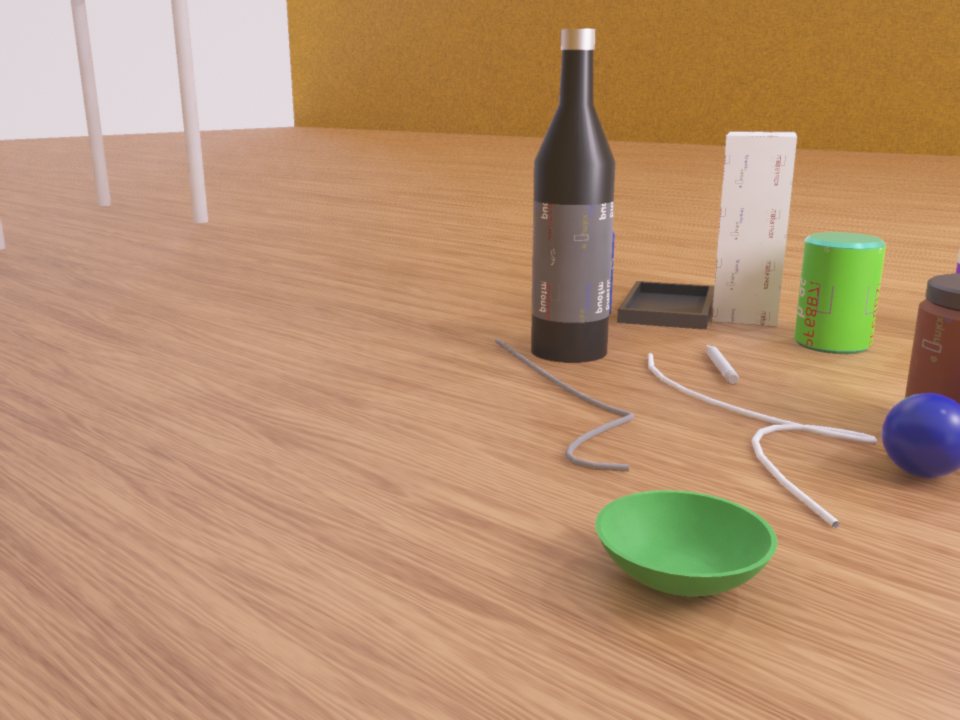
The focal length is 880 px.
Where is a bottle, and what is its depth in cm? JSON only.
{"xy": [573, 218], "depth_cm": 79.7}
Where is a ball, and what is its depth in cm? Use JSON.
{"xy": [924, 435], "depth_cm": 56.6}
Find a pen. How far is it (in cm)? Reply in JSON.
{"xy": [722, 365], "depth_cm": 80.0}
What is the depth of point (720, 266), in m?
0.960
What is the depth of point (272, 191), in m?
2.187
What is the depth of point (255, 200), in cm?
201.9
